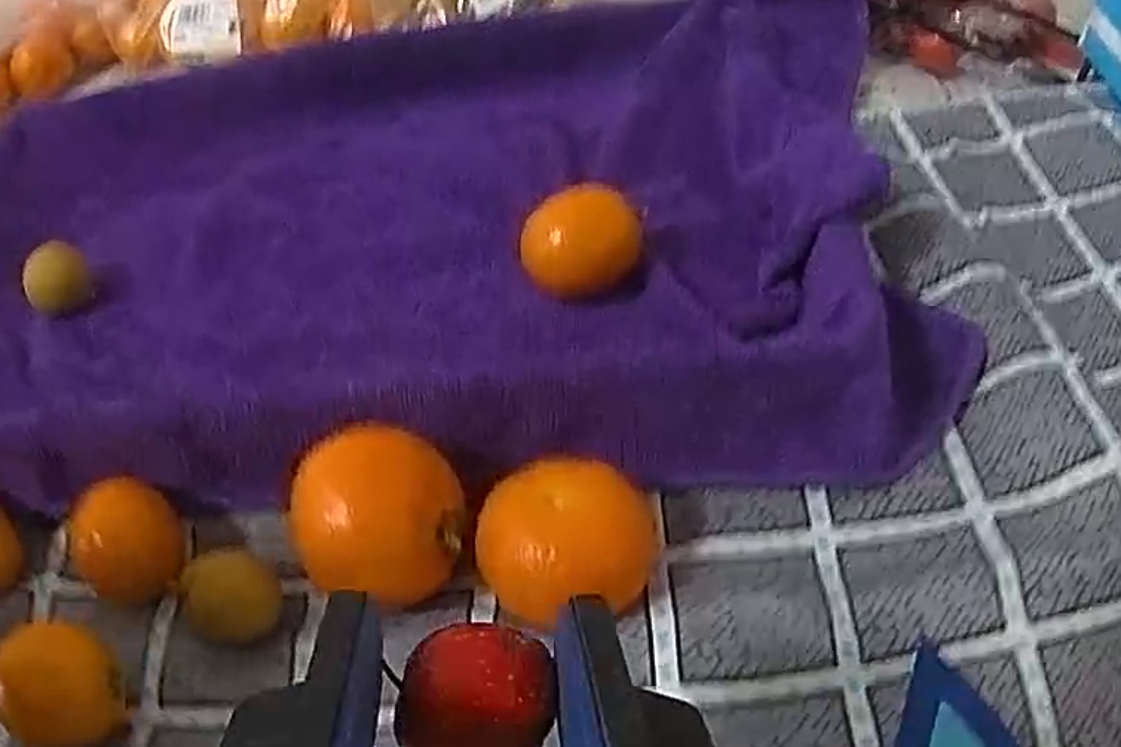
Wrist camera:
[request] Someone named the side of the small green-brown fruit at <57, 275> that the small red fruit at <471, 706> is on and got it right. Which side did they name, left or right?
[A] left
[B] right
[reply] B
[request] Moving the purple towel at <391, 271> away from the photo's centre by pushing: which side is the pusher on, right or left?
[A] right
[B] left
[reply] A
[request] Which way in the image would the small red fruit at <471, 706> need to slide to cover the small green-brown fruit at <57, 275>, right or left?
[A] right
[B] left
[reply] B
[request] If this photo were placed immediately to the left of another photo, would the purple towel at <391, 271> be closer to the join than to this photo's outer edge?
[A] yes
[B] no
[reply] B
